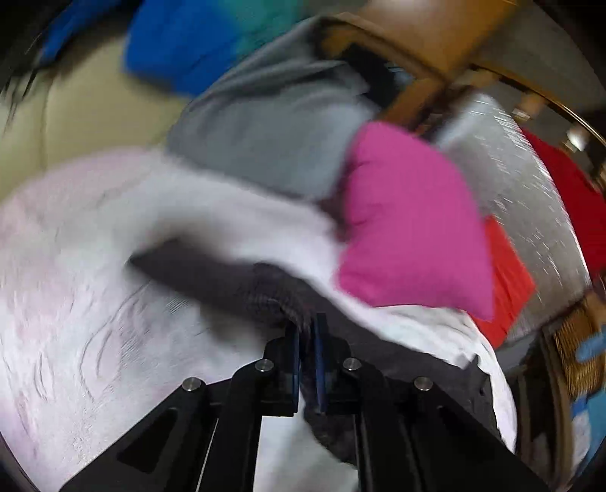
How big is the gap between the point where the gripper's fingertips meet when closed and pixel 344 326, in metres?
0.110

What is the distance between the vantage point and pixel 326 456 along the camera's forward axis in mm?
142

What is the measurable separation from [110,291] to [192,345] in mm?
82

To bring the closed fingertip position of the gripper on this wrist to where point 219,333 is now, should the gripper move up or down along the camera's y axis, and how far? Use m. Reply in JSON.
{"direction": "down", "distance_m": 0.025}

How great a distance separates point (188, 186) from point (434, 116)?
2.835ft

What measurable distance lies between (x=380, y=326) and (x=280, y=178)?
24.2 centimetres

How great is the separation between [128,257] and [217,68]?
0.947ft

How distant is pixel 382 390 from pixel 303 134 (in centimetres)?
34.7

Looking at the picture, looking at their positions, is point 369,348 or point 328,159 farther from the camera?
point 328,159

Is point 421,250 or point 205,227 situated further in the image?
point 421,250

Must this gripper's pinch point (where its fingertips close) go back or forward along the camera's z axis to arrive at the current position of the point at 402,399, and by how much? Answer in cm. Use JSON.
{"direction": "back", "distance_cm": 6.9}

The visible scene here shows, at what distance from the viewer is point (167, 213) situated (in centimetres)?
21.3

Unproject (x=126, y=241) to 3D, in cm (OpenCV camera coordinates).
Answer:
(-16.4, -1.7, 16.9)

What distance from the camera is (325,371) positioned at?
0.076 m

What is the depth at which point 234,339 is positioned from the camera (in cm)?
17.7

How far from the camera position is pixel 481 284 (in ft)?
1.130

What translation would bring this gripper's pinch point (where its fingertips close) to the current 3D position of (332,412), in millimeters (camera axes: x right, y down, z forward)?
(10, 15, -67)

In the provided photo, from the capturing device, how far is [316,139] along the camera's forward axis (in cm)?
32.0

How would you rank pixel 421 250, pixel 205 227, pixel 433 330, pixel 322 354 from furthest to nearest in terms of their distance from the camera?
pixel 433 330, pixel 421 250, pixel 205 227, pixel 322 354

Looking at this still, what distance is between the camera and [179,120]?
239mm

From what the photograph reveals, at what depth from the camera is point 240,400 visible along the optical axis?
5.7 centimetres

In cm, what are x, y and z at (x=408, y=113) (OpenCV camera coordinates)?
(32.7, -45.6, 56.4)

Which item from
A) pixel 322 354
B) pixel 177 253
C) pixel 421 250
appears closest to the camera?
pixel 322 354

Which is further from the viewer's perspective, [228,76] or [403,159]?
[403,159]

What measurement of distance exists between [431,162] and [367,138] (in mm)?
125

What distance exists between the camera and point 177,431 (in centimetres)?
4.2

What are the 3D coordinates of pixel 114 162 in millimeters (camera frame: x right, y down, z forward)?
(-232, -119, 195)
